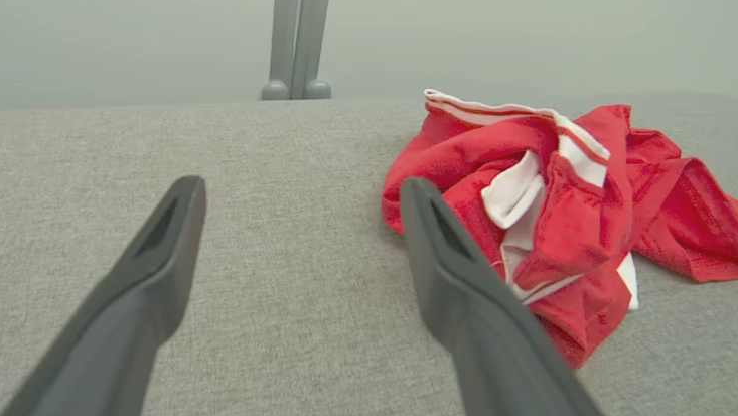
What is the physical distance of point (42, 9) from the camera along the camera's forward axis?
527 millimetres

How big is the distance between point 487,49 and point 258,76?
0.369 m

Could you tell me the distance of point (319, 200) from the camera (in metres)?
0.304

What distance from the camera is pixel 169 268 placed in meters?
0.078

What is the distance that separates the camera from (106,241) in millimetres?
245

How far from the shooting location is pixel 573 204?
0.220 metres

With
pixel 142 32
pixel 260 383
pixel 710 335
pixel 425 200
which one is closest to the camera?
pixel 425 200

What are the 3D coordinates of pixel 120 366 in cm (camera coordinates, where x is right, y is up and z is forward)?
(-3.4, -2.2, 6.5)

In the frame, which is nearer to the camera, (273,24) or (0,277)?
(0,277)

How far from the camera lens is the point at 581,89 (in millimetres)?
928

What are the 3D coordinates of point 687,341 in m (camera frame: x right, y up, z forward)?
(0.160, -0.067, 0.281)

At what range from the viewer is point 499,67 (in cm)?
83.3

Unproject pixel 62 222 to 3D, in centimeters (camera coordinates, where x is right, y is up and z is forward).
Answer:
(-16.7, -0.9, 24.9)

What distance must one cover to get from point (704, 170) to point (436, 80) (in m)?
0.523

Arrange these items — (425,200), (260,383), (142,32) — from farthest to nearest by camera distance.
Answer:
(142,32)
(260,383)
(425,200)

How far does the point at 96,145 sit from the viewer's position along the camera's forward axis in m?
0.308

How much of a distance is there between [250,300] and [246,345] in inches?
0.95

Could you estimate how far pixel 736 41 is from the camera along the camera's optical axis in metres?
0.984

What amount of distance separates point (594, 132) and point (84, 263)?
11.70 inches

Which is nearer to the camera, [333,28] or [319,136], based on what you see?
[319,136]

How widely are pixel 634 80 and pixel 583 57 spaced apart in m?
0.145

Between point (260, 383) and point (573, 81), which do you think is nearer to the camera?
point (260, 383)

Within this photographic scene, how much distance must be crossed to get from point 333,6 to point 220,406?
1.932 feet
